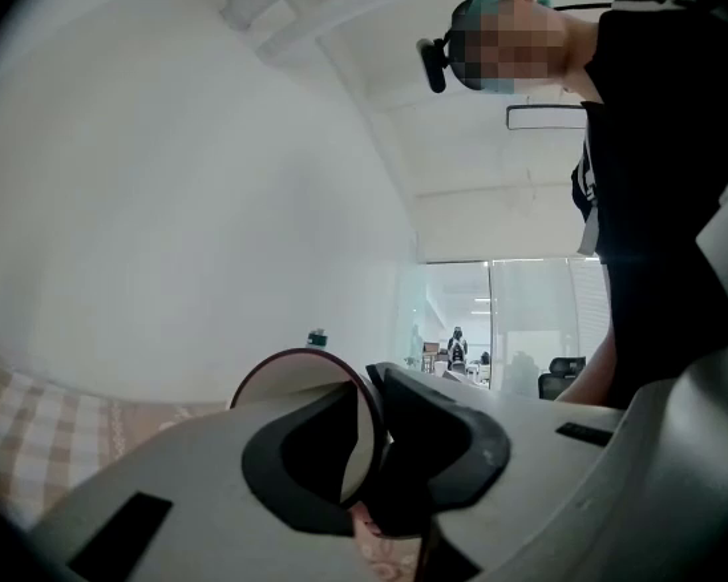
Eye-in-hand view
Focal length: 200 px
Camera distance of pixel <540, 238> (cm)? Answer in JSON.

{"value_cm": 214.9}

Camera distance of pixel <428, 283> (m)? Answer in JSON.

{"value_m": 3.017}

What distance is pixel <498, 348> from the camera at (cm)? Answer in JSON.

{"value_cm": 239.6}

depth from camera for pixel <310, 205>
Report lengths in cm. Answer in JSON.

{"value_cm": 76.2}

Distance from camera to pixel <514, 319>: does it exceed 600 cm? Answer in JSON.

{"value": false}

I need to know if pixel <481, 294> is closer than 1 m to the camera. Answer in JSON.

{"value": false}

